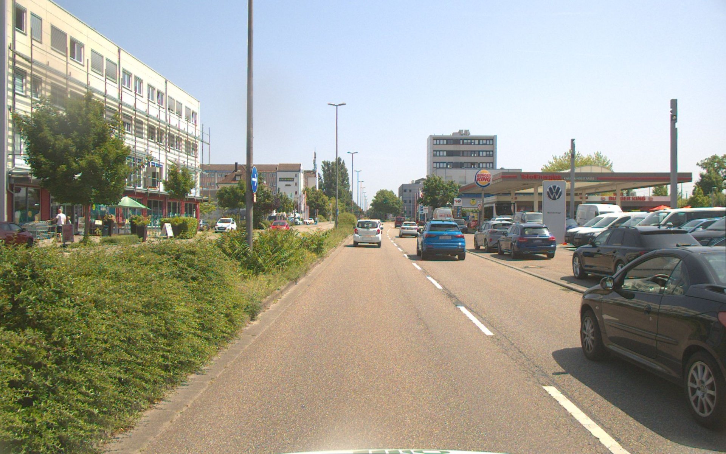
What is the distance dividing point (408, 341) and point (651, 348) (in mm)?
3243

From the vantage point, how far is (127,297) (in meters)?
4.18

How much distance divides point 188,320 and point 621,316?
14.5ft

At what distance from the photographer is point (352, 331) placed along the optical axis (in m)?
8.69

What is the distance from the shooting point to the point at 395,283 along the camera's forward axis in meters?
15.7

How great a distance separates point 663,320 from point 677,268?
3.68 feet

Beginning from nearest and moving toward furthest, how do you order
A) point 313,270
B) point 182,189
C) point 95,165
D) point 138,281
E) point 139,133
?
point 138,281
point 313,270
point 95,165
point 182,189
point 139,133

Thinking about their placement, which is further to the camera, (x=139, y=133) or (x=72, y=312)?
(x=139, y=133)

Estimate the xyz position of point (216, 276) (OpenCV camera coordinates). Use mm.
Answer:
(-1723, 573, 6913)

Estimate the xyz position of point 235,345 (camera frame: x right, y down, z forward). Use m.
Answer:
(-1.67, 1.45, 7.60)

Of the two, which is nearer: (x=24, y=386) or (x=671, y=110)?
(x=24, y=386)

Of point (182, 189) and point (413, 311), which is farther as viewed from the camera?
point (182, 189)

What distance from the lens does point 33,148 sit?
29.0 m

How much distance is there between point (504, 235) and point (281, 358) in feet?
73.8

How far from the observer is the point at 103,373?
3.73 m

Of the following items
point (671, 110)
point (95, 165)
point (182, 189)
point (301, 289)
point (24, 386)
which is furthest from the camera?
point (182, 189)

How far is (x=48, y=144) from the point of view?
95.8ft

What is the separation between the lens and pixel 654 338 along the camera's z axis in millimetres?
5746

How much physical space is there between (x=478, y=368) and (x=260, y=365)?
7.77ft

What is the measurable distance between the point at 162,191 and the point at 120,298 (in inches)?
2254

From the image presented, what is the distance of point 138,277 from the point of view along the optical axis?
4792 millimetres

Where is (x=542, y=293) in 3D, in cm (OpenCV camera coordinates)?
(409, 156, 1441)

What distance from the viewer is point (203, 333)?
6090 millimetres
